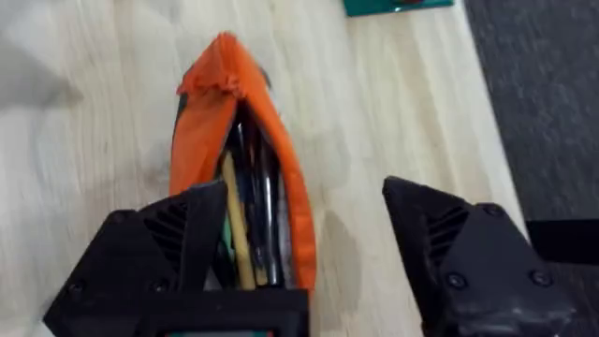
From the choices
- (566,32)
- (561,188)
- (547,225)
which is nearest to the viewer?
(547,225)

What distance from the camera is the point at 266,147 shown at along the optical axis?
268 millimetres

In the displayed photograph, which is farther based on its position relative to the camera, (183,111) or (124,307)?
(183,111)

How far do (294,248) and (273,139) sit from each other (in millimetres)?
77

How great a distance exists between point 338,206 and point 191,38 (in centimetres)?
21.3

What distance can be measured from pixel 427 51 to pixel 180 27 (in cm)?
28.1

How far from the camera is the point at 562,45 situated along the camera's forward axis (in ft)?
6.300

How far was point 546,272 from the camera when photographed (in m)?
0.126

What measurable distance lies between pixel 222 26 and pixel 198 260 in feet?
0.820

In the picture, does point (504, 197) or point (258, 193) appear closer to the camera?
point (258, 193)

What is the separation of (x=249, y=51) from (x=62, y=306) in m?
0.272

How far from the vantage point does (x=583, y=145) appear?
1.826 meters

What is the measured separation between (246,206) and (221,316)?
164 mm

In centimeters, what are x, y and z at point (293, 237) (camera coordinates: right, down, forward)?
(-0.7, 5.1, 23.9)

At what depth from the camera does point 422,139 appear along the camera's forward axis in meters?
0.390

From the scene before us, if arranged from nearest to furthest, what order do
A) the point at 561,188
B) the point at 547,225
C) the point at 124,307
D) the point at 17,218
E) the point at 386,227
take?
the point at 124,307 → the point at 17,218 → the point at 386,227 → the point at 547,225 → the point at 561,188

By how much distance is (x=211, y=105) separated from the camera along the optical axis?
229 millimetres

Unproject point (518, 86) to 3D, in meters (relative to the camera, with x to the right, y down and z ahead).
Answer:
(1.085, -0.392, 1.733)

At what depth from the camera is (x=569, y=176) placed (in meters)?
1.750

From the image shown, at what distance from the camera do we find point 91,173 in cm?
27.6

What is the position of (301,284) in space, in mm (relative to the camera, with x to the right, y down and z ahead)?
(-1, 84, 237)

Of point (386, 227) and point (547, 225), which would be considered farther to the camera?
point (547, 225)

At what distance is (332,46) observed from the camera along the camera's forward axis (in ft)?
1.218
